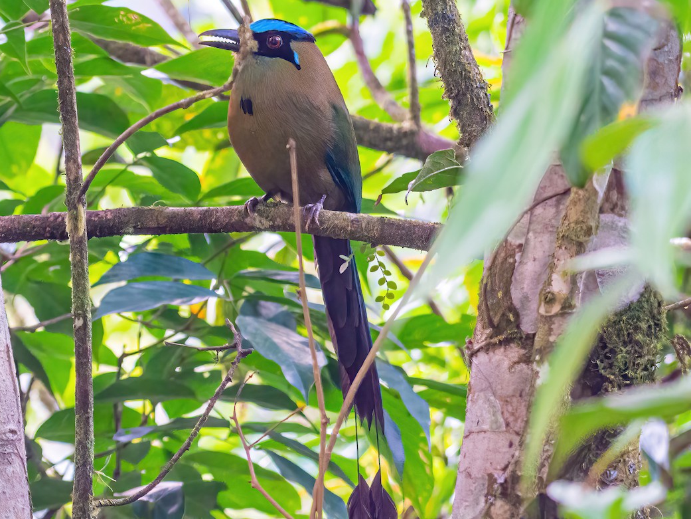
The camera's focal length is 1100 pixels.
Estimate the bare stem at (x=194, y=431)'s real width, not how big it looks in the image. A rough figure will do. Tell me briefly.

My estimate is 7 mm.

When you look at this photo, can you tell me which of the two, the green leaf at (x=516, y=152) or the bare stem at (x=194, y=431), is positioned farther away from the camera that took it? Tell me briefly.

The farther one is the bare stem.

